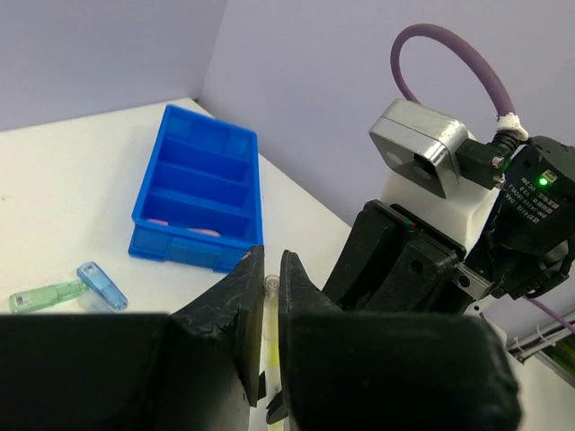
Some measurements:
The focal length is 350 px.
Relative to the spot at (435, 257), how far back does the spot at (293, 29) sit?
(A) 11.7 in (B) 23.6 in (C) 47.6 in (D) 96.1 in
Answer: B
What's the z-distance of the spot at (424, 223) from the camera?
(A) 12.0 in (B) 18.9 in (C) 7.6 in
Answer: C
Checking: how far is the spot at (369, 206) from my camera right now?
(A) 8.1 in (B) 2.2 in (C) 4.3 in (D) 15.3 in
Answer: A
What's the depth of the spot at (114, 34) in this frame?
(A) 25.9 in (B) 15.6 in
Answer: A
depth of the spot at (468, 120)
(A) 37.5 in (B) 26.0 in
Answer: B
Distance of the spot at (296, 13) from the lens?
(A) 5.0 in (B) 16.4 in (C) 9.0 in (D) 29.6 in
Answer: D
